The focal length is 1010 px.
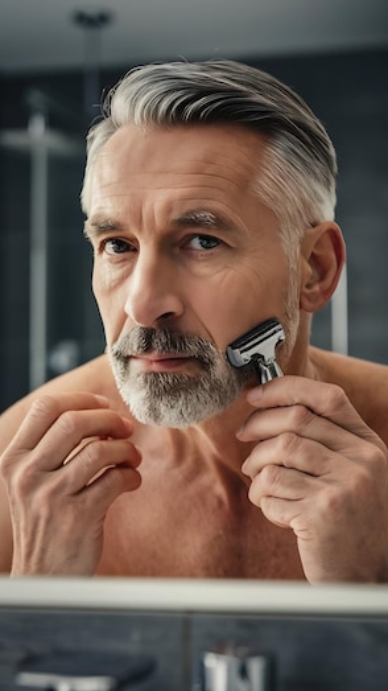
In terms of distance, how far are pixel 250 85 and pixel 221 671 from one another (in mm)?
365

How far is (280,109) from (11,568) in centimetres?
35

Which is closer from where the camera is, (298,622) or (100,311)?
(298,622)

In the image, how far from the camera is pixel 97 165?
68 cm

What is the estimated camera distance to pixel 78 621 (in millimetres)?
584

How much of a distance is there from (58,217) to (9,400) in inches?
5.4

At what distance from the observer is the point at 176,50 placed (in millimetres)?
678

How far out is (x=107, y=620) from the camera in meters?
0.58

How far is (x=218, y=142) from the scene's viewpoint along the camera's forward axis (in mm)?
641

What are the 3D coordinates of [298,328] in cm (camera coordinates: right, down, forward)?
(7, -1, 66)

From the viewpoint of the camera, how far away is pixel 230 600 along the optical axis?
22.6 inches

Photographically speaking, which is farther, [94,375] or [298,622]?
[94,375]

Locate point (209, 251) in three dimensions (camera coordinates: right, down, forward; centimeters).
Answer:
(1, -6, 65)

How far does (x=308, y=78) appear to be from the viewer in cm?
67

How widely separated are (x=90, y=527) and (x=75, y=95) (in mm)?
300

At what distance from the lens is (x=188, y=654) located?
57 centimetres

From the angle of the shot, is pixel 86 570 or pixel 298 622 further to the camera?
pixel 86 570

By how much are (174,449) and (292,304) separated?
0.42ft

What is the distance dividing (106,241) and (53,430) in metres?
0.13

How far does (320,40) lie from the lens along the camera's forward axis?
681 millimetres

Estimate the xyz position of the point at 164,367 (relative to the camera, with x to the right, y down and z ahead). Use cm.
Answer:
(-2, 1, 65)
